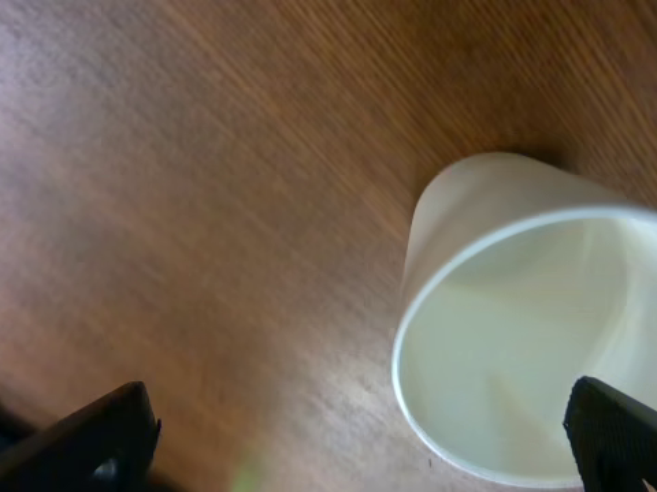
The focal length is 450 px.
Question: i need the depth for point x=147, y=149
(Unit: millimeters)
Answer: Point x=147, y=149 sits about 171 mm away.

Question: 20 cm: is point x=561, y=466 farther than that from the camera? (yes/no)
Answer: No.

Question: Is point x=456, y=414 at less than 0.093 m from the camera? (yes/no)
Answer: No.

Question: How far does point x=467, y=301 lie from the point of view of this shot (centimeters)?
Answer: Around 16.4 cm.

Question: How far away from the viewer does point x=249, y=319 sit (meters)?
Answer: It's 0.200 m away.

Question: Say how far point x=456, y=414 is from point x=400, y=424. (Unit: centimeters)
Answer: Roughly 10.8 cm in a straight line.

